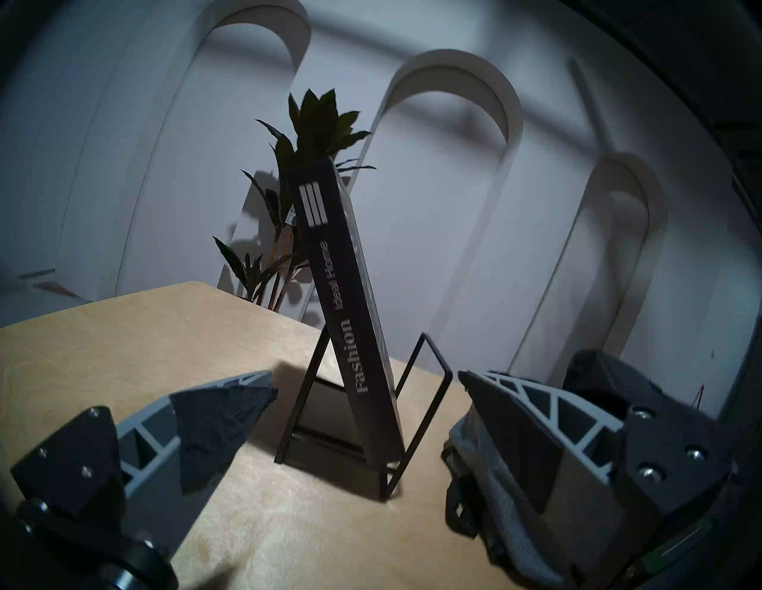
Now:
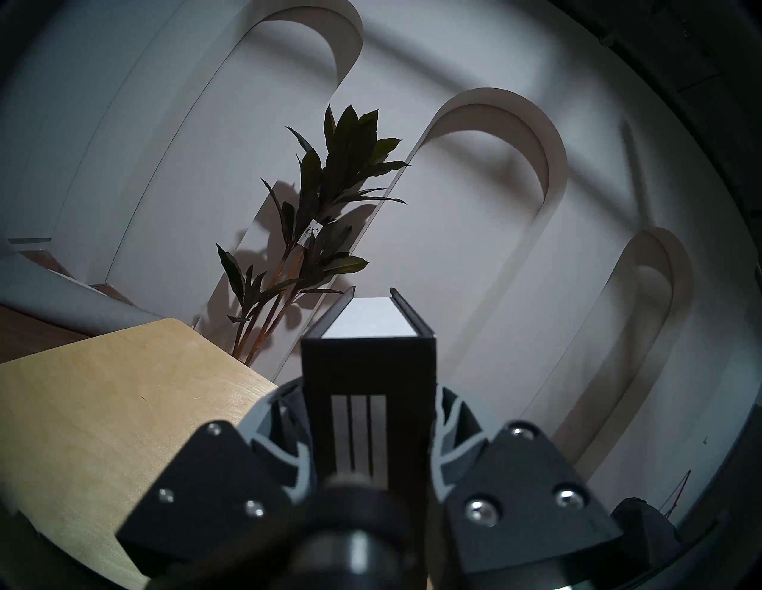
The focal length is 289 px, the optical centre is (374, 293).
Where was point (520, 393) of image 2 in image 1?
[513, 326]
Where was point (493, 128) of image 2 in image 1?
[447, 86]
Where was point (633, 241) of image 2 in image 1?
[598, 169]
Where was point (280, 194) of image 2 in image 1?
[261, 181]
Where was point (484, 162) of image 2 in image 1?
[444, 120]
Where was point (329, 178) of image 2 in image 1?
[303, 159]
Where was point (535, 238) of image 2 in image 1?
[502, 182]
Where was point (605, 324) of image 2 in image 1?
[585, 252]
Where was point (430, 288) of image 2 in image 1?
[414, 245]
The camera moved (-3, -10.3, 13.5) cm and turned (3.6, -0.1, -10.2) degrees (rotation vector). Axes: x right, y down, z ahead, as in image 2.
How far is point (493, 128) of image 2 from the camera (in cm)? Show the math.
Match in image 1: (447, 86)
Lens distortion: too large to triangulate
Estimated depth ≈ 156.9 cm
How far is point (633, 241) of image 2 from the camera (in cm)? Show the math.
Match in image 1: (598, 169)
Lens distortion: too large to triangulate
Estimated depth ≈ 163.9 cm
